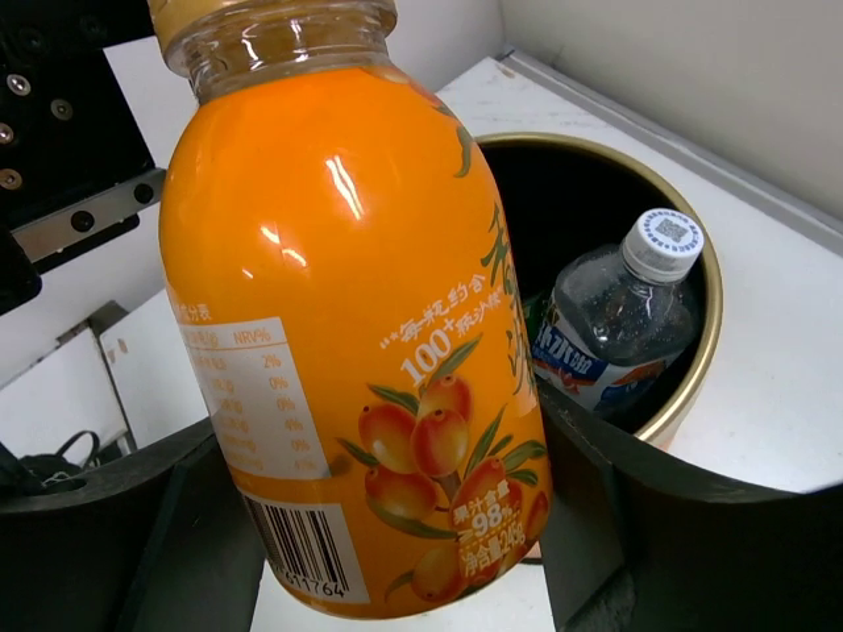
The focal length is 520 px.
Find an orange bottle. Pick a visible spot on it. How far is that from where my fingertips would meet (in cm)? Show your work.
Where the fingertips would meet: at (405, 387), depth ≈ 14.9 cm
Orange bottle: at (344, 290), depth ≈ 7.7 cm
Forward = object depth - fingertip depth = 7.7 - 14.9 = -7.2 cm
Right of the fingertips ≈ -0.7 cm
Down from the fingertips ≈ -2.4 cm
Distance = √(forward² + right² + down²) = √((-7.2)² + (-0.7)² + (-2.4)²) = 7.6 cm
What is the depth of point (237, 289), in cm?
7.8
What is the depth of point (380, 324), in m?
0.08
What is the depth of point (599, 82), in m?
0.71
